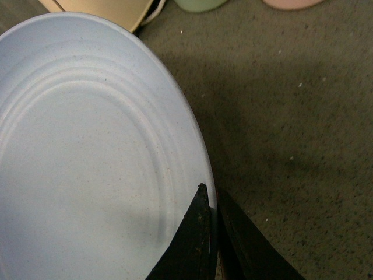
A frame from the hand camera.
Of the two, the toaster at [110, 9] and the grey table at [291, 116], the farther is the toaster.
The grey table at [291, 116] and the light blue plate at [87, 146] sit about 18.4 centimeters from each other.
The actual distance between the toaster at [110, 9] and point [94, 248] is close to 28.8 centimeters.
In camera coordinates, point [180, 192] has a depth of 11.8 centimeters.
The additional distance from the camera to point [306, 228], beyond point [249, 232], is 11.0 centimeters.
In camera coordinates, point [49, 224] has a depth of 14.9 centimeters.
